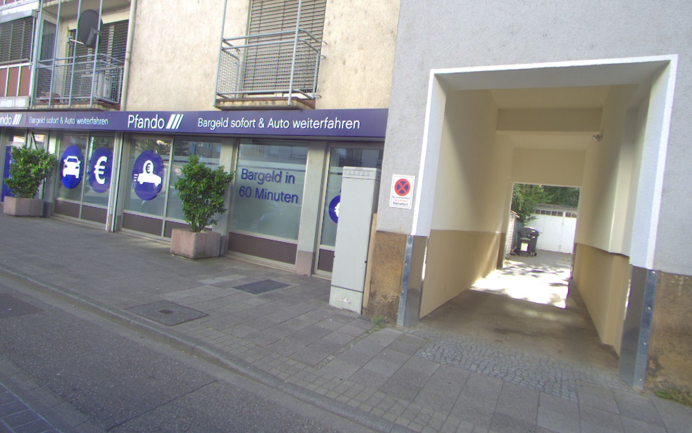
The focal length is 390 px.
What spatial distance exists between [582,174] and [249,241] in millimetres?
11130

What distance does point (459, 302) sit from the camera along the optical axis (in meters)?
6.85

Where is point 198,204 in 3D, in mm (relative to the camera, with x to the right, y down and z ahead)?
(-2920, -232, 7764)

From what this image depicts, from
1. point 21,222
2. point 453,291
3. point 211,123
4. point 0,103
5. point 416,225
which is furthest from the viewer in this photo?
point 0,103

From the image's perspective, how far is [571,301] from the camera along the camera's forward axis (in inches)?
327

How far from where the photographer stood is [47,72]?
10.8 metres

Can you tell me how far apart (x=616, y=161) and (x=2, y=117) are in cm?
1588

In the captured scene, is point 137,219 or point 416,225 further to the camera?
point 137,219

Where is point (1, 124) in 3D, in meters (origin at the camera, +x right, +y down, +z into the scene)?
(-10.48, -2.70, 12.02)

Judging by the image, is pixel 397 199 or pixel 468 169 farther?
pixel 468 169

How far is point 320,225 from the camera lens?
23.7 feet

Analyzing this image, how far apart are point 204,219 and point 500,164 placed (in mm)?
8032

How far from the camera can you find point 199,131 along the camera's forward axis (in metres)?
8.01

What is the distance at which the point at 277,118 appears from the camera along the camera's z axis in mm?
7064

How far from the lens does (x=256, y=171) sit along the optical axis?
888cm

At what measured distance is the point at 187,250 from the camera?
294 inches

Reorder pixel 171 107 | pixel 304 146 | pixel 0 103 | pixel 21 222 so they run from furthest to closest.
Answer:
pixel 0 103 → pixel 21 222 → pixel 171 107 → pixel 304 146

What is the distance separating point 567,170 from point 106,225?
14.0m

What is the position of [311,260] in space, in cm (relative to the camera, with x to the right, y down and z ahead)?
(-65, 79, 721)

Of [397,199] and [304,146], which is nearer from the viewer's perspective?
[397,199]

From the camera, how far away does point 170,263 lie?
715 cm

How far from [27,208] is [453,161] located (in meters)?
11.6

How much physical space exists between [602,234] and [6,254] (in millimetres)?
9940
